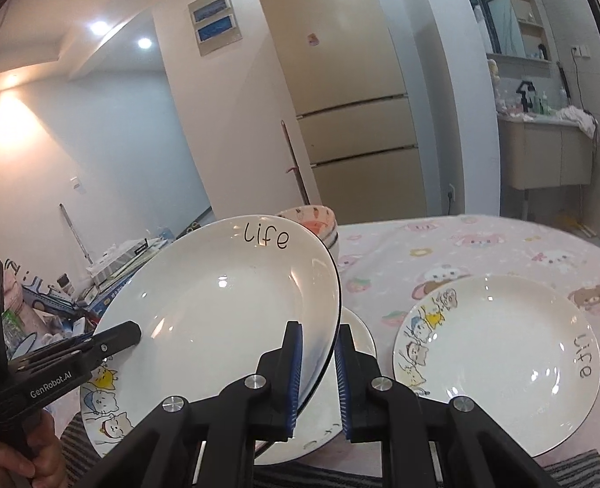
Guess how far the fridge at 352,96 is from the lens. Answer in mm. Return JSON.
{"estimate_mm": 1050}

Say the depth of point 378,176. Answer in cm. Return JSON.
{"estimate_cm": 120.5}

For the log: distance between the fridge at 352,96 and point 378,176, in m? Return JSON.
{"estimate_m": 0.395}

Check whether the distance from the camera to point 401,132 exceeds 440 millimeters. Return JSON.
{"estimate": true}

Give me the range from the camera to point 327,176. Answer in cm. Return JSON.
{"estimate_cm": 125.4}

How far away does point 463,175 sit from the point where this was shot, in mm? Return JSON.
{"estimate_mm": 1180}

